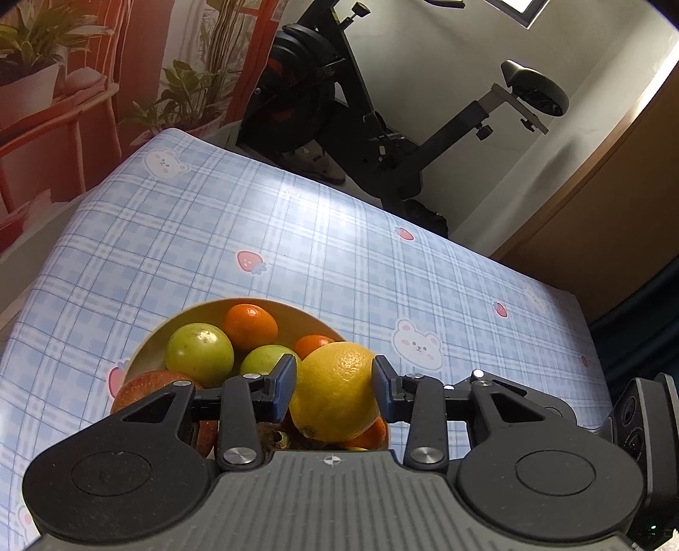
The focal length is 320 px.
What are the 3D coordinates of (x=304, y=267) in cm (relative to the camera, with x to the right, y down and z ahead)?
(-2.8, -1.9, 31.0)

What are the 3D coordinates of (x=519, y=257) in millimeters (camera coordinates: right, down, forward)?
(412, -65, 614)

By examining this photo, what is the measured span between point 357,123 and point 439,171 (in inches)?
16.76

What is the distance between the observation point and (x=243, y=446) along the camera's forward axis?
6.4 centimetres

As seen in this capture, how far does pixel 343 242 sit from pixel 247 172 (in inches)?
5.74

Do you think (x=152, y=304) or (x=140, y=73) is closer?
(x=152, y=304)

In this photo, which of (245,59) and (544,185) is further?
(245,59)

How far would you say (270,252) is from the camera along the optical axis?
0.302 metres

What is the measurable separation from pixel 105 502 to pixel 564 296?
0.747 meters

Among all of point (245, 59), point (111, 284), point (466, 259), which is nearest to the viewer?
point (111, 284)

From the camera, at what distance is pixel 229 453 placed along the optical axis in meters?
0.061

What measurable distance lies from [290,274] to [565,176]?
2.181 feet

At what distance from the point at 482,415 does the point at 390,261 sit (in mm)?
300

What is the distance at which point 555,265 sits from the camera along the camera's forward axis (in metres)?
0.579

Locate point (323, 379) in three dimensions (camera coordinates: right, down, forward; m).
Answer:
(-0.005, 0.044, 0.145)

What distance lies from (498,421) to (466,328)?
31.2cm

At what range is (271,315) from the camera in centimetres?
24.0

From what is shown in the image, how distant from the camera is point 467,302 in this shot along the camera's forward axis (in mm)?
387

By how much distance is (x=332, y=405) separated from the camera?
0.457 feet

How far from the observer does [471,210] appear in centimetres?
119.0

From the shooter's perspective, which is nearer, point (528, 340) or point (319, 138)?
point (528, 340)

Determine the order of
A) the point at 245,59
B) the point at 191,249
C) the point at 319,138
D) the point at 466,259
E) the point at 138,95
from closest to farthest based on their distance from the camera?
1. the point at 191,249
2. the point at 466,259
3. the point at 138,95
4. the point at 245,59
5. the point at 319,138

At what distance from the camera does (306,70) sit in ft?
2.685
